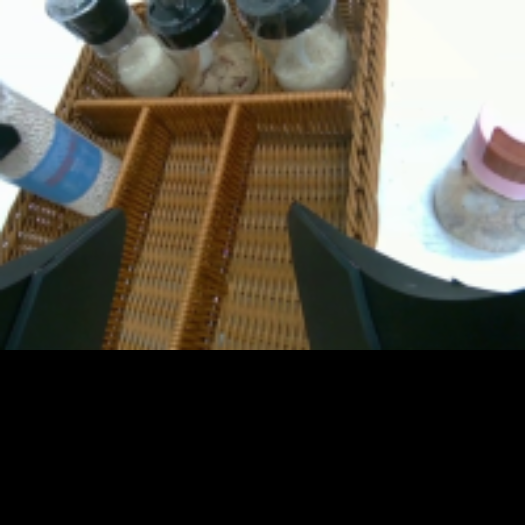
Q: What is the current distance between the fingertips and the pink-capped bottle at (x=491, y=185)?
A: 13.9 cm away.
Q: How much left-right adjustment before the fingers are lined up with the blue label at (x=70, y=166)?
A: About 10.4 cm left.
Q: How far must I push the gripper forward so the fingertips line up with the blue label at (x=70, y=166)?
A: Approx. 10.0 cm.
